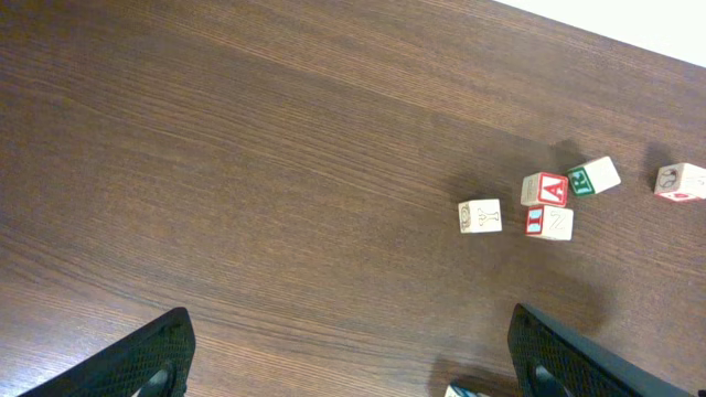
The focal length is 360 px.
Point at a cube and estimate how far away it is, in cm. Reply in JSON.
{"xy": [479, 211], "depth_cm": 34.2}
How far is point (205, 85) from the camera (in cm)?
36.6
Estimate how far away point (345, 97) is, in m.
0.377
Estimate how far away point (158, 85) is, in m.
0.362
